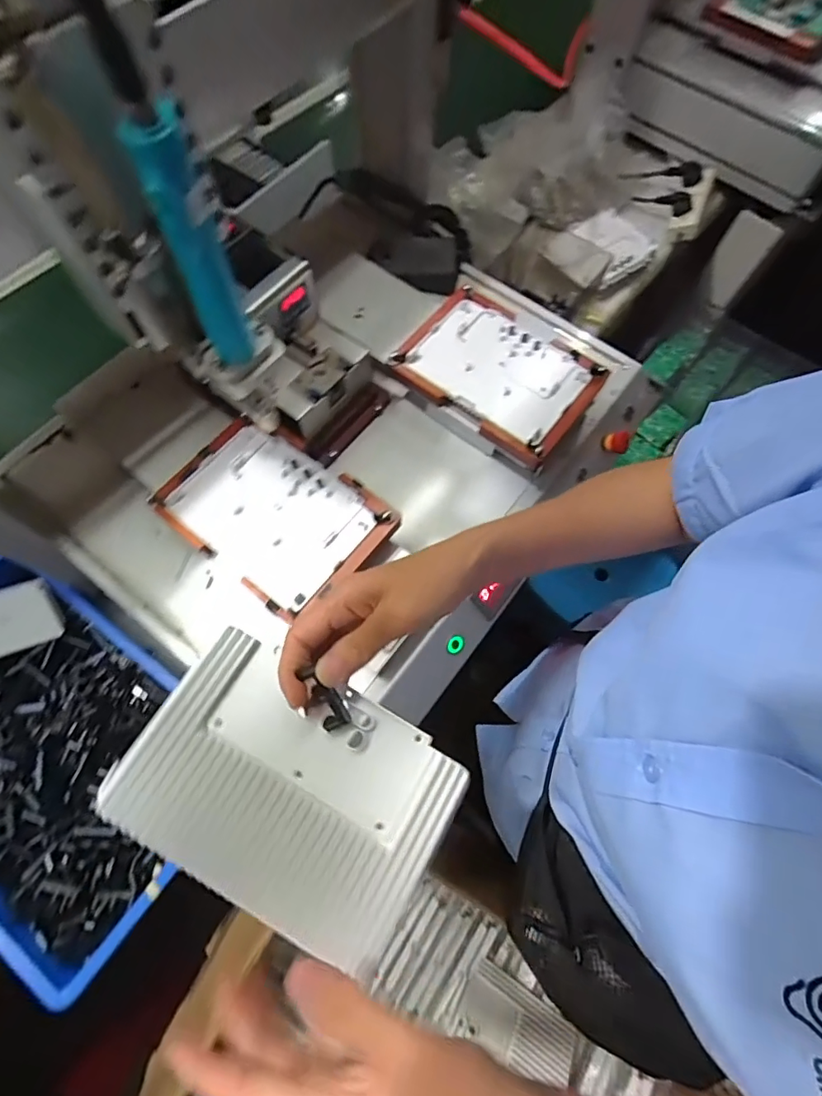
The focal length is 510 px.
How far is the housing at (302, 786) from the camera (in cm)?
31.0
